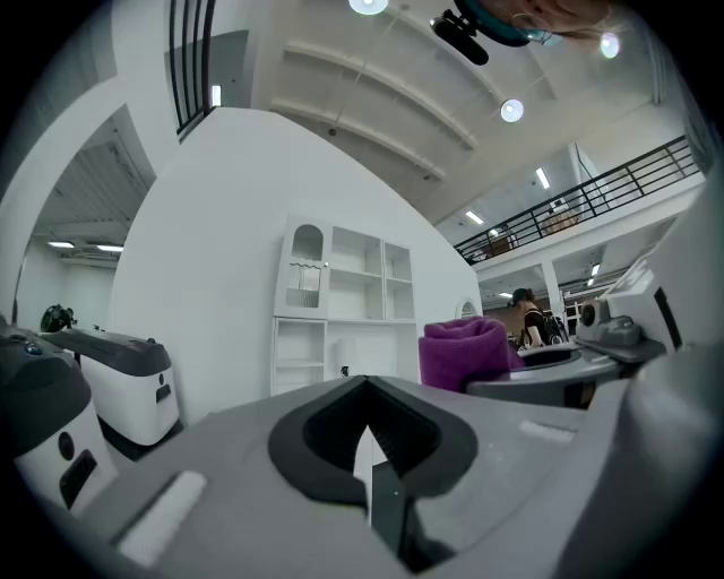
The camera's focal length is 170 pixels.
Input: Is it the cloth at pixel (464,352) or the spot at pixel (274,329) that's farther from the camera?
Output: The spot at pixel (274,329).
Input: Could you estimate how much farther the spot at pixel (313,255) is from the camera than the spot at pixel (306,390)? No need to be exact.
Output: 918 mm.
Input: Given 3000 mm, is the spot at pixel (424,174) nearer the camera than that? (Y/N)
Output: N.
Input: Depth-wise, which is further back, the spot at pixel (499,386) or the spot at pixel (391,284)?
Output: The spot at pixel (391,284).
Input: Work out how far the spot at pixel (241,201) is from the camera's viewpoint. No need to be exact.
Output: 1071 mm.
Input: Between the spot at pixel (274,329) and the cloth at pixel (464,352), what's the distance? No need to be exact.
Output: 917 mm.
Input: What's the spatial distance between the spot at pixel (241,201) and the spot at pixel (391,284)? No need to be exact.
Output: 1376 mm.
